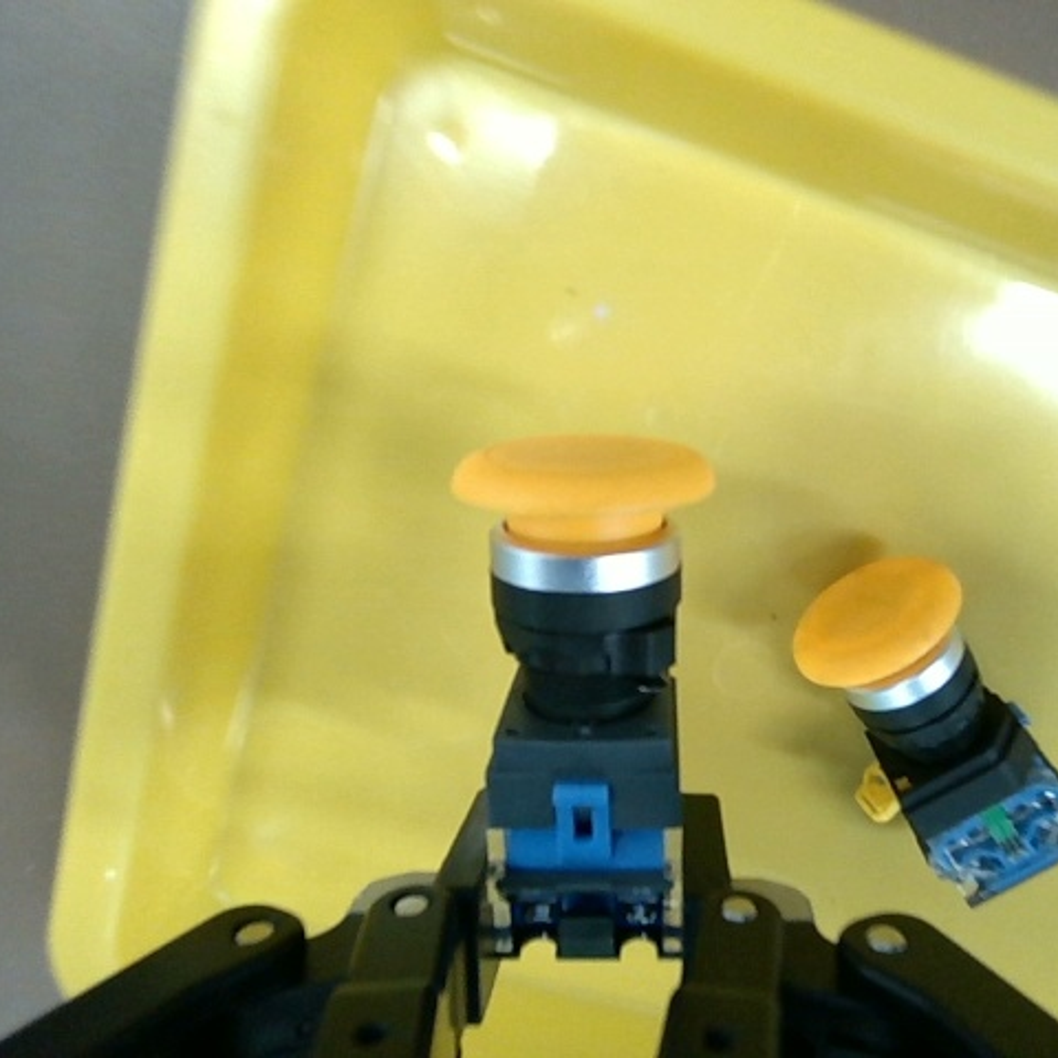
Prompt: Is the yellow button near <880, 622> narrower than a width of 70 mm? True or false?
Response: True

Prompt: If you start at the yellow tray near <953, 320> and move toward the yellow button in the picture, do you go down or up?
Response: Down

